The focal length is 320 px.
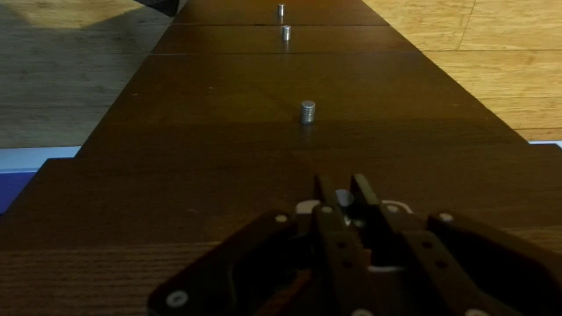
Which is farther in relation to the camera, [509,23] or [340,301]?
[509,23]

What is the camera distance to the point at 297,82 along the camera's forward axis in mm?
336

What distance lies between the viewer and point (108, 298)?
0.134 metres

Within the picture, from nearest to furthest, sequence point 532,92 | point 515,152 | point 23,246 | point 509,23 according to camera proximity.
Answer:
point 23,246, point 515,152, point 509,23, point 532,92

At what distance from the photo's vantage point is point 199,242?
0.519ft

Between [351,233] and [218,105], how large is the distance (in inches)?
8.50

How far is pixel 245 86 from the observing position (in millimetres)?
325

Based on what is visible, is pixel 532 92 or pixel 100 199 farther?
pixel 532 92

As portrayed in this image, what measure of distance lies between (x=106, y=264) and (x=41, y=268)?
2.8 centimetres

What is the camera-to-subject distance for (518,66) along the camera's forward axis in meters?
0.835

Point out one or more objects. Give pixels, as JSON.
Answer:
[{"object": "silvery knob", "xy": [344, 197]}]

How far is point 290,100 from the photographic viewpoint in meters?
0.301

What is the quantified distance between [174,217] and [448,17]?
2.683 feet

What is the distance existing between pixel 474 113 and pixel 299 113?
156 millimetres

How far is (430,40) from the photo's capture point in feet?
2.566

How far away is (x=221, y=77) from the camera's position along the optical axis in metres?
0.343

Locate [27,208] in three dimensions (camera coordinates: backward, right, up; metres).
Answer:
(-0.174, -0.137, -0.026)

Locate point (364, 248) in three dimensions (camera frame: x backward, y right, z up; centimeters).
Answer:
(-14.4, 3.7, -4.0)
